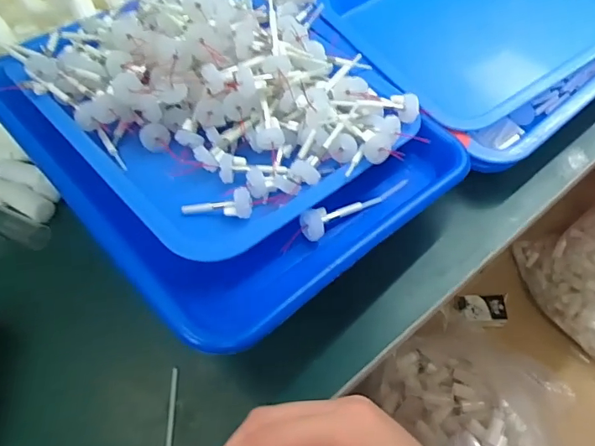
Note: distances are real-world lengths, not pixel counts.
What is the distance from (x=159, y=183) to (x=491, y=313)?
895 millimetres

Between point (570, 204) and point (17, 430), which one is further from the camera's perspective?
point (570, 204)

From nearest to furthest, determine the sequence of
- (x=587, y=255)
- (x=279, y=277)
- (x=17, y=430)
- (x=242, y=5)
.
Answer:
(x=279, y=277) < (x=17, y=430) < (x=242, y=5) < (x=587, y=255)

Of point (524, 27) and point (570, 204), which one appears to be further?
point (570, 204)

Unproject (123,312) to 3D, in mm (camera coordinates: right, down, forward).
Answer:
(-161, 84, 464)

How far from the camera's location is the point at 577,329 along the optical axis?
0.948m

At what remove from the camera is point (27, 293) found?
398 mm

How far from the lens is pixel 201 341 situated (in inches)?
11.24

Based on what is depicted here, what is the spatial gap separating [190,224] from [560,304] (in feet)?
2.983

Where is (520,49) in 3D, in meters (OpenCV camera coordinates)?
(0.224, -0.174, 0.468)

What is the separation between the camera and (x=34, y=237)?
1.364ft

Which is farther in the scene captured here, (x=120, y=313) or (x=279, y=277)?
(x=120, y=313)

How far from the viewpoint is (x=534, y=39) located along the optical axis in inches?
18.45

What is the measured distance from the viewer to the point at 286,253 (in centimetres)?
32.8

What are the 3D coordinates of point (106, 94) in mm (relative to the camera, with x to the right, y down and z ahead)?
(-136, -92, 366)

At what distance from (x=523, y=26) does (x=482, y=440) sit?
1.931 feet

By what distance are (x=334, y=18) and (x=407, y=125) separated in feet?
0.515

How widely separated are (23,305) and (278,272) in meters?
0.213

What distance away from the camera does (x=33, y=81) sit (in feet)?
1.272

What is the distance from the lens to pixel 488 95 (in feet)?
1.421

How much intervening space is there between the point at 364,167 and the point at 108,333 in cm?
27.9

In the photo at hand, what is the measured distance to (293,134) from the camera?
36.9 cm

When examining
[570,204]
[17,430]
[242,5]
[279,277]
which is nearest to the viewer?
[279,277]
